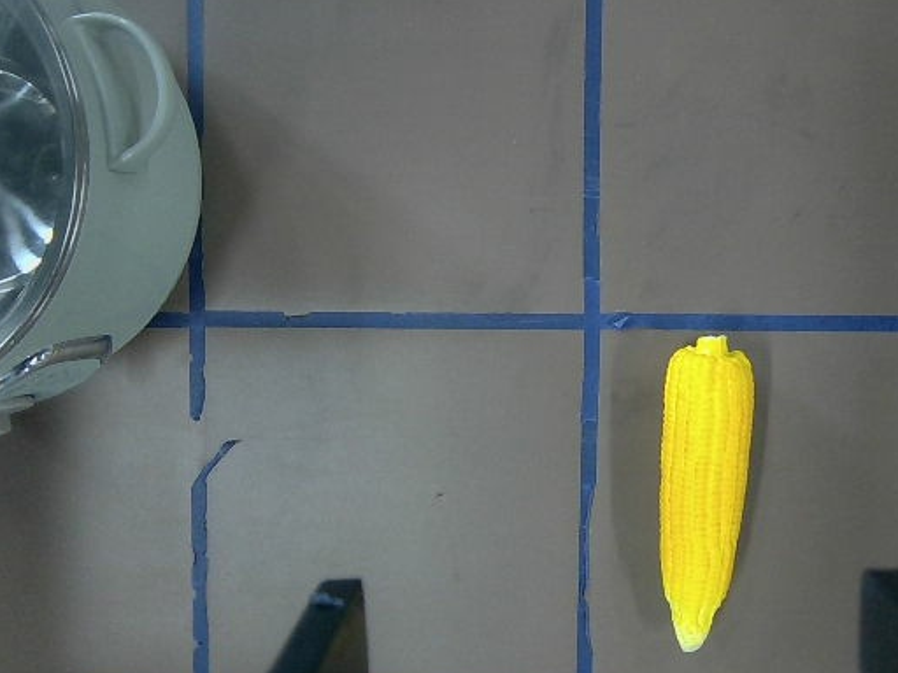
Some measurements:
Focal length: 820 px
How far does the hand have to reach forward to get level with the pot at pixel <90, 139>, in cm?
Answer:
Close to 21.6 centimeters.
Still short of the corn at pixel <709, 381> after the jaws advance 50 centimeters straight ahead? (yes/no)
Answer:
no
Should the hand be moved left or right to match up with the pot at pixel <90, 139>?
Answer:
I'm going with left.
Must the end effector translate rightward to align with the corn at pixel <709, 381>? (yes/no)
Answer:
yes
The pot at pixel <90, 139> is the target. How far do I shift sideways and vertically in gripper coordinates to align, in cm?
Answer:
The gripper should go 22.0 centimeters left and 10.9 centimeters up.
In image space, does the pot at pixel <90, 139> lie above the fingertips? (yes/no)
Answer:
Yes.
